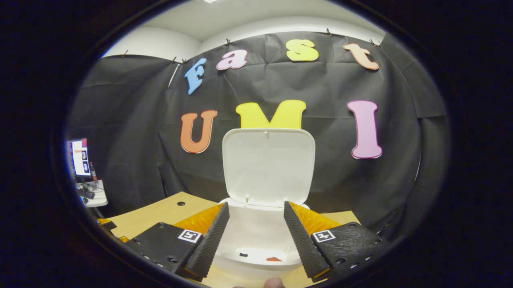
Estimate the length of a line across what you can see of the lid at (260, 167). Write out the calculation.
Real size ≈ 19.2 cm
Edges: (223, 167), (313, 167)
Size in the image = 313 − 223 = 90 px
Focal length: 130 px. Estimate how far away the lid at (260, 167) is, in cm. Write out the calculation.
Depth = focal length × real size ÷ size in the image = 130 × 19.2 ÷ 90 = 27.7 cm
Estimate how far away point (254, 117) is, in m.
0.607
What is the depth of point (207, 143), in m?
0.710
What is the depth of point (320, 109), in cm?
50.1
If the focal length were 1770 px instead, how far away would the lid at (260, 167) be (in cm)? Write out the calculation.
Depth = focal length × real size ÷ size in the image = 1770 × 19.2 ÷ 90 = 377.6 cm
